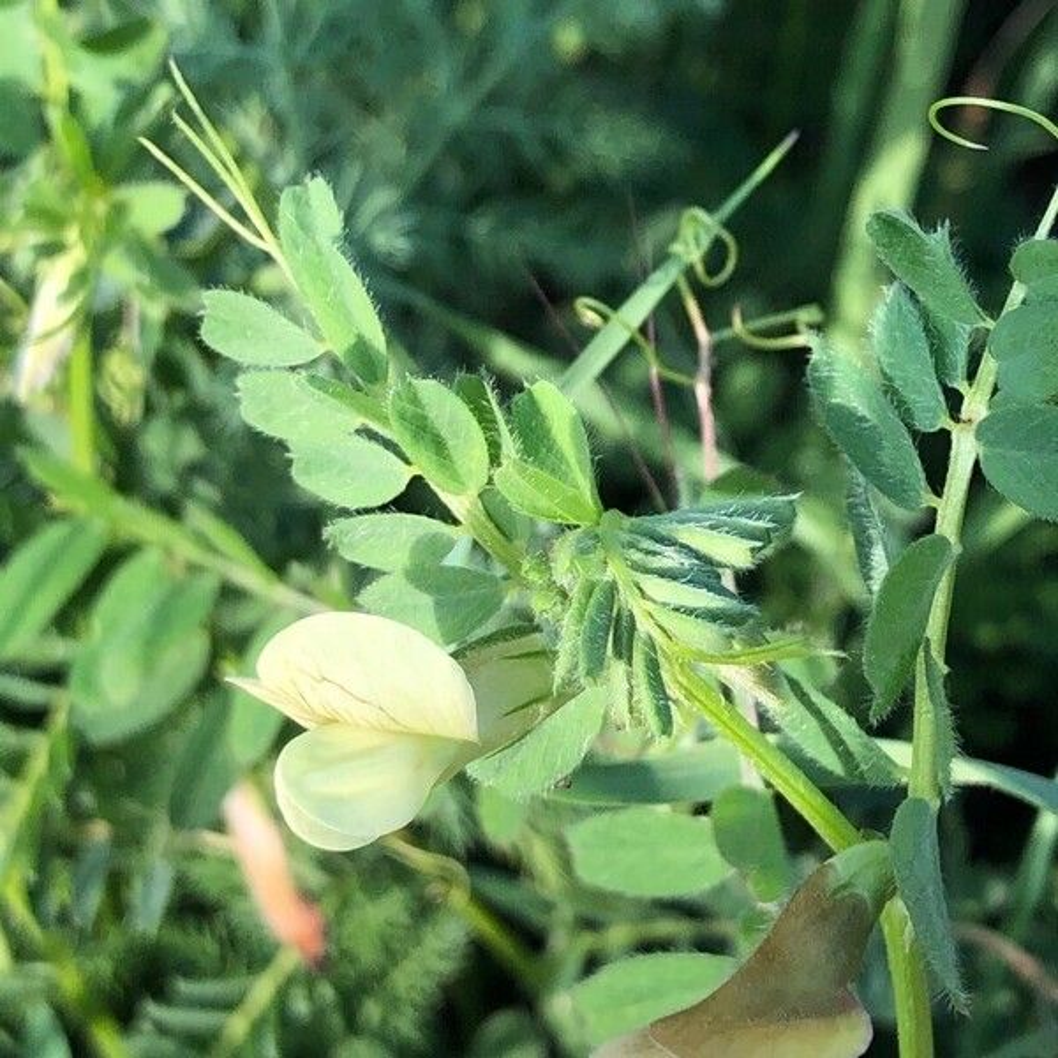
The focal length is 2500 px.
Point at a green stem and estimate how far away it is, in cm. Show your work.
Pixel: (767, 760)
Edges: (670, 663), (856, 843)
Size in the image = √((856 - 670)² + (843 - 663)²) = 259 px
Actual size ≈ 1.9 cm
Depth = focal length · actual size / size in the image = 2500 · 1.9 / 259 = 18.3 cm
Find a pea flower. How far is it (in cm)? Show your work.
Pixel: (387, 718)
Edges: (281, 753), (549, 665)
Size in the image = √((549 - 281)² + (753 - 665)²) = 282 px
Actual size ≈ 2.1 cm
Depth = focal length · actual size / size in the image = 2500 · 2.1 / 282 = 18.6 cm
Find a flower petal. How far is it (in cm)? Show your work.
Pixel: (364, 678)
Edges: (260, 656), (473, 699)
Size in the image = √((473 - 260)² + (699 - 656)²) = 217 px
Actual size ≈ 1.6 cm
Depth = focal length · actual size / size in the image = 2500 · 1.6 / 217 = 18.4 cm
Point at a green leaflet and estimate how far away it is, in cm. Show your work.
Pixel: (330, 279)
Edges: (293, 187), (374, 385)
Size in the image = √((374 - 293)² + (385 - 187)²) = 214 px
Actual size ≈ 1.6 cm
Depth = focal length · actual size / size in the image = 2500 · 1.6 / 214 = 18.7 cm
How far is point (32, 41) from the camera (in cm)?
26.4
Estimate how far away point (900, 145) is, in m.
0.326
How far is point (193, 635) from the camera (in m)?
0.277
